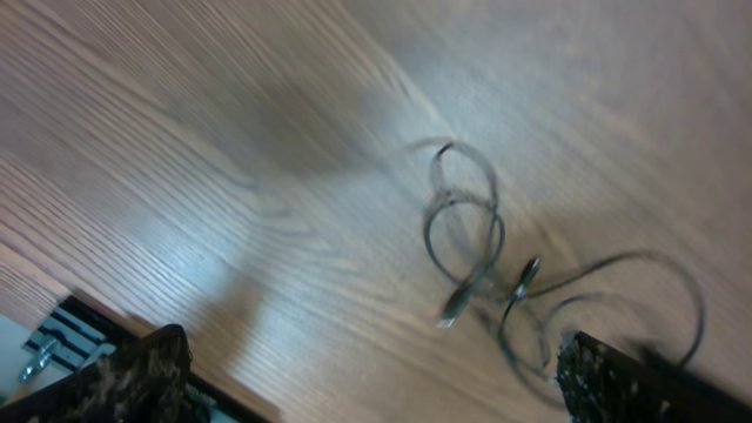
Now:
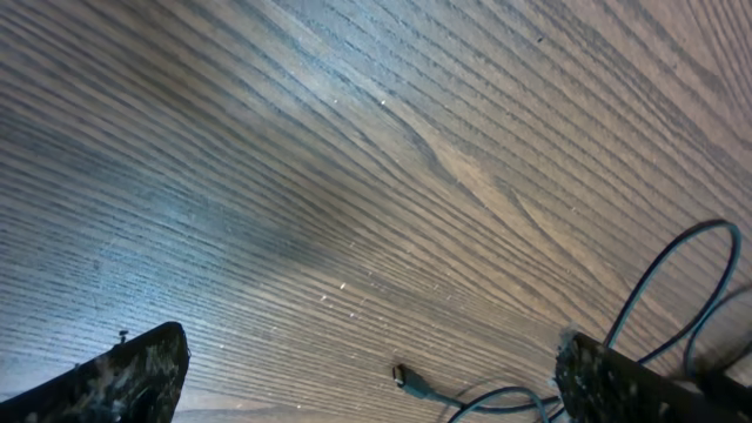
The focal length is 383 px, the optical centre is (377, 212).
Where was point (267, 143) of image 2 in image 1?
[479, 215]
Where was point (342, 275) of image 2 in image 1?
[490, 279]
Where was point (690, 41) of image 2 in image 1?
[687, 206]
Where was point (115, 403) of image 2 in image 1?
on the gripper
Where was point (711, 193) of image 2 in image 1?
[712, 294]
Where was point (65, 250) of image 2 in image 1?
[399, 238]
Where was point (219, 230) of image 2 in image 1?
[450, 244]
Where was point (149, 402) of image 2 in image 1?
on the gripper
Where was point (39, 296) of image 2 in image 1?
[383, 253]
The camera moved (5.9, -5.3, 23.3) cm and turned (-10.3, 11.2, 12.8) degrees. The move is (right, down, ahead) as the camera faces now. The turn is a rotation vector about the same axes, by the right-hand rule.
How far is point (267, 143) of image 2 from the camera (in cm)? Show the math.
Same point in image 1: (479, 215)
Lens distortion: small
Corrected for the turn = (479, 215) rotated by (10.3, -11.2, -12.8) degrees = (394, 133)
Disparity in x = 394 - 267 = 127 px
Pixels from centre = 394 - 377 = 17 px
Depth = (focal length * move right - pixels from centre * move ahead) / disparity = (383 * 5.9 - 17 * 23.3) / 127 = (2259.7 - 396.1) / 127 = 1863.6 / 127 = 14.7 cm
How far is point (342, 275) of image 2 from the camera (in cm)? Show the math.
Same point in image 1: (490, 279)
Lens distortion: small
Corrected for the turn = (490, 279) rotated by (10.3, -11.2, -12.8) degrees = (416, 191)
Disparity in y = 191 - 275 = -84 px
Pixels from centre = 191 - 212 = -21 px
Depth = (focal length * move down - pixels from centre * move ahead) / disparity = (383 * (-5.3) - (-21) * 23.3) / (-84) = (-2029.9 - (-489.3)) / (-84) = -1540.6 / (-84) = 18.3 cm
